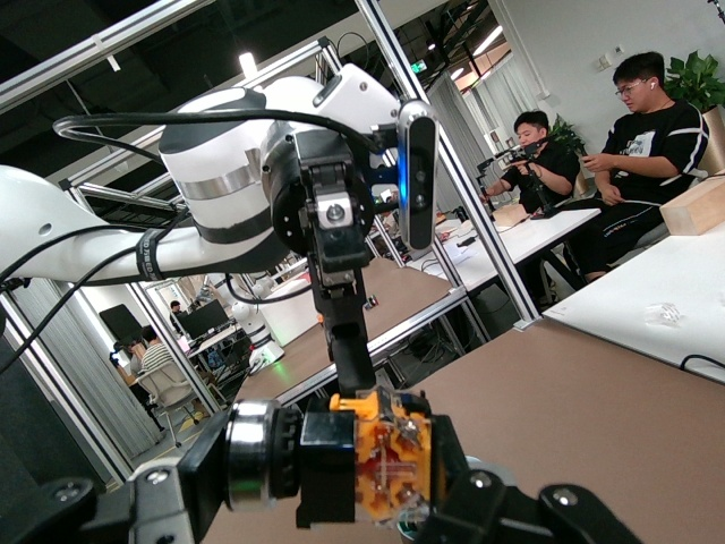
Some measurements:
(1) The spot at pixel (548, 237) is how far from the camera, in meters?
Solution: Around 2.066 m
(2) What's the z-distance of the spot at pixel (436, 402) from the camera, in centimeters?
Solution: Around 110.0 cm
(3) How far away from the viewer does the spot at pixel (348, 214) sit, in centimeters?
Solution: Around 27.3 cm
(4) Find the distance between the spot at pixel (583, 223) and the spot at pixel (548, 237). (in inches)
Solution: Around 6.8 in
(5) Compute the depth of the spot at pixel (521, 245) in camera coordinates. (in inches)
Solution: Around 84.8 in
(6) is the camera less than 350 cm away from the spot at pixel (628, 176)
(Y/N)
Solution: Y
